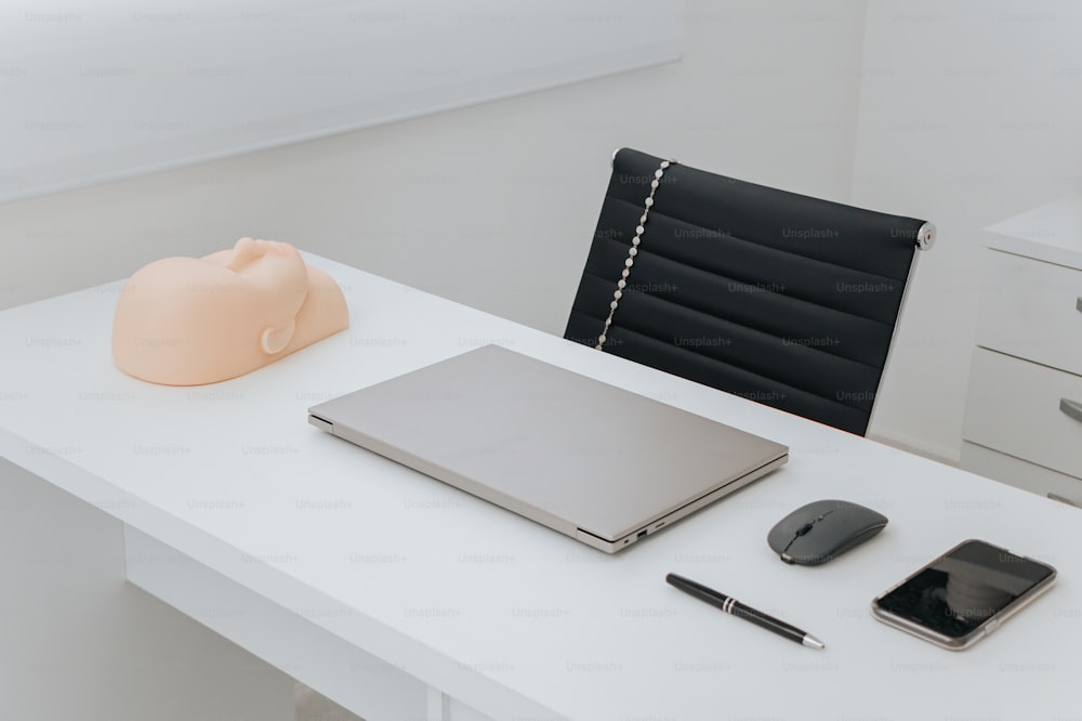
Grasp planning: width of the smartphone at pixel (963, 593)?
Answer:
0.2 feet.
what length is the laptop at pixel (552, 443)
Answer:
1.3 feet.
